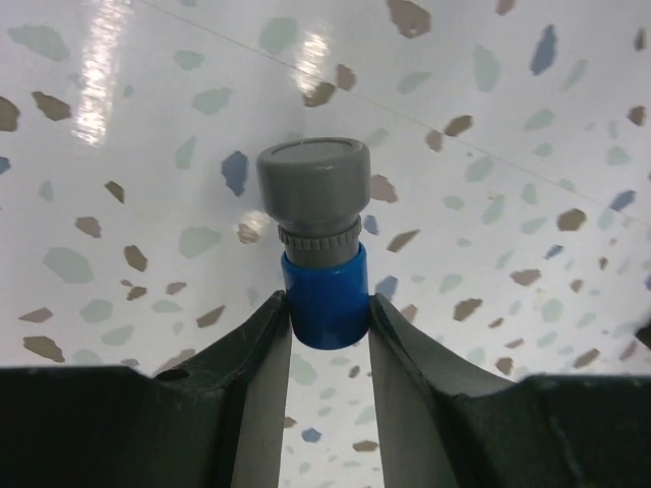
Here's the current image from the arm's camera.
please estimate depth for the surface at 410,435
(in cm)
~7.5 cm

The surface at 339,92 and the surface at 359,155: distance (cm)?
~6.7 cm

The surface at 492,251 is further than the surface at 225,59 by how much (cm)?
~7.5 cm

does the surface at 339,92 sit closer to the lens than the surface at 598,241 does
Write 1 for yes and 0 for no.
1

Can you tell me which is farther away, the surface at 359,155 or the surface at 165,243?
The surface at 165,243

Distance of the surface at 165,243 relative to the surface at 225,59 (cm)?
~8.3 cm

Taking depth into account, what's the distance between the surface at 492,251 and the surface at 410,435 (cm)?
~17.1 cm

